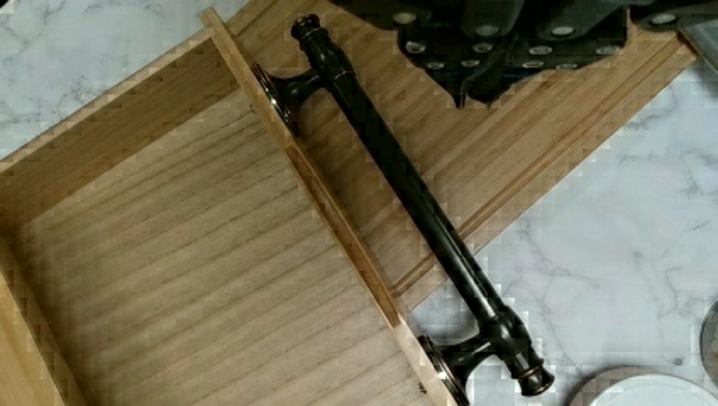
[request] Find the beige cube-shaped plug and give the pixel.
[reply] There isn't a beige cube-shaped plug in this view.
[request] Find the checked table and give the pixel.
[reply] I can't tell, because I don't see any checked table.
